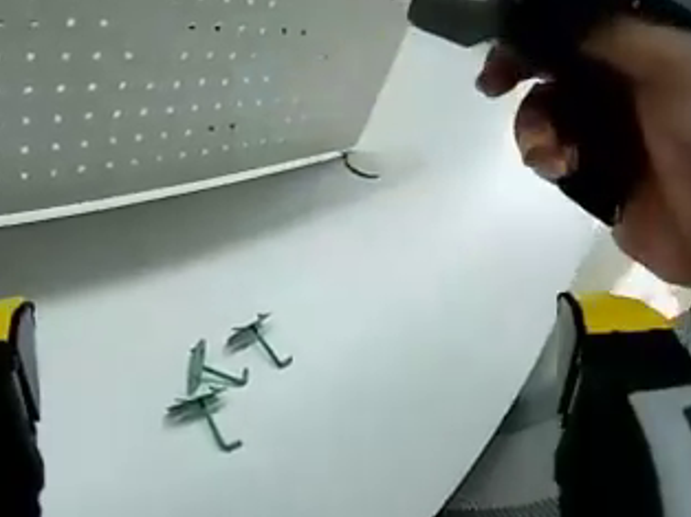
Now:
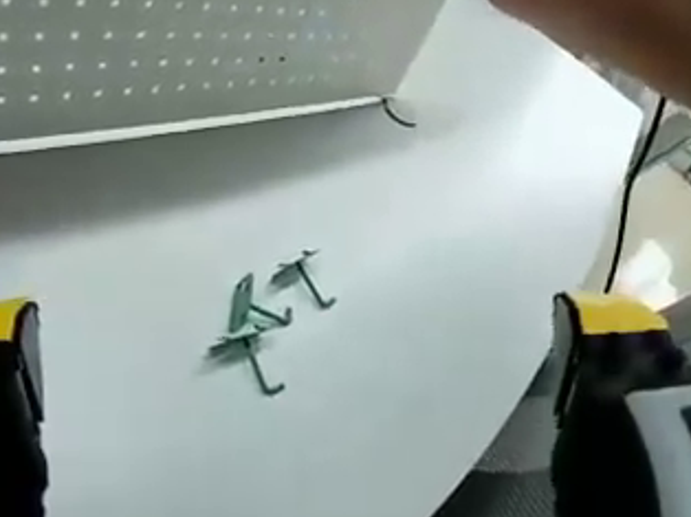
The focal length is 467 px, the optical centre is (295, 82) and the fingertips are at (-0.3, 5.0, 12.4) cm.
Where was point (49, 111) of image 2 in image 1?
[11, 190]
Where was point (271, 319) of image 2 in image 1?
[226, 380]
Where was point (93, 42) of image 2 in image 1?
[47, 126]
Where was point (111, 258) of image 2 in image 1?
[74, 327]
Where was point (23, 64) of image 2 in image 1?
out of view
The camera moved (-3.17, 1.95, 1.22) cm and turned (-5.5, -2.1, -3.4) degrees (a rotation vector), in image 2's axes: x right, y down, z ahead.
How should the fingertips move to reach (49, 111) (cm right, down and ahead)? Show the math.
In image 1: (11, 190)
Lens distortion: too large to triangulate
Depth ≈ 31.5 cm
Right of the camera ≈ -18.5 cm
Down from the camera ≈ 2.2 cm
Offset = (right, down, depth) - fingertips = (-18.5, 2.2, 31.5) - (-0.3, 5.0, 12.4) = (-18.2, -2.8, 19.1) cm
Between the fingers? no
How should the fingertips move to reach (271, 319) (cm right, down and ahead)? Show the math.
In image 1: (226, 380)
Lens distortion: too large to triangulate
Depth ≈ 28.4 cm
Right of the camera ≈ -1.7 cm
Down from the camera ≈ 15.9 cm
Offset = (right, down, depth) - fingertips = (-1.7, 15.9, 28.4) - (-0.3, 5.0, 12.4) = (-1.4, 10.9, 16.0) cm
Between the fingers? no
